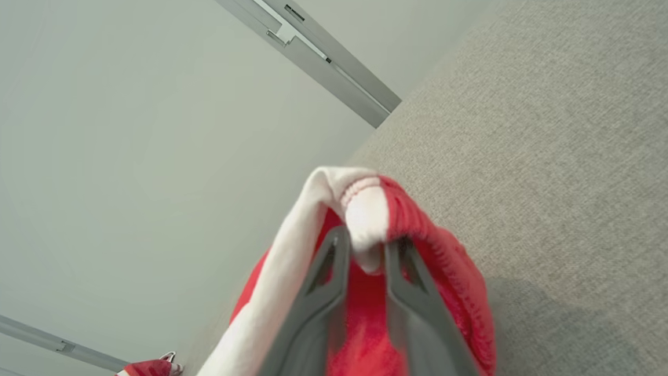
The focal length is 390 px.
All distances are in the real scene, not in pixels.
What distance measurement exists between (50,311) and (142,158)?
488 millimetres

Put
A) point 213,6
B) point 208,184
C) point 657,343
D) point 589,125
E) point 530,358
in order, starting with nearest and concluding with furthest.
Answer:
point 657,343 < point 530,358 < point 589,125 < point 213,6 < point 208,184

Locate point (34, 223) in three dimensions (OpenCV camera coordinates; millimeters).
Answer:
(-586, 69, 766)

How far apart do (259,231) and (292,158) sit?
0.18 metres

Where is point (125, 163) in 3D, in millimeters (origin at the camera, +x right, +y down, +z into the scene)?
(-371, -43, 707)

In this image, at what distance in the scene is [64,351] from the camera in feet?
3.05

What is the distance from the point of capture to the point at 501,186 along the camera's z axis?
0.20 meters

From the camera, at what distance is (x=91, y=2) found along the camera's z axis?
582 millimetres

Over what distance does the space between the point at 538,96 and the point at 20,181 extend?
859mm

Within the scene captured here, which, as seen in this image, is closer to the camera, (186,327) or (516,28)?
(516,28)

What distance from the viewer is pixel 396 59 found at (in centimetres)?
60.2

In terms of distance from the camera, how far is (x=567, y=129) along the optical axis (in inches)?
7.37

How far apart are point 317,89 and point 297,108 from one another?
1.88 inches

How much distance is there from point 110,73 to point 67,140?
0.508ft

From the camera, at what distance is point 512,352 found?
0.15m

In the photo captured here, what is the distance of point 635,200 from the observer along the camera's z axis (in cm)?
14.2

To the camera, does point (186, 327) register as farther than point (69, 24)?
Yes

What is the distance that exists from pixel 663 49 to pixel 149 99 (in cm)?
66.7

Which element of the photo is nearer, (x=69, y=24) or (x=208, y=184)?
(x=69, y=24)

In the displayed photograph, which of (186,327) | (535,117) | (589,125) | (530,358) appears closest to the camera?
(530,358)

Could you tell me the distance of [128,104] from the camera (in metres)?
0.66

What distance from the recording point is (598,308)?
132mm

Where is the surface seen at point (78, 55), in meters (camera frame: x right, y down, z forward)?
(-0.397, -0.207, 0.619)
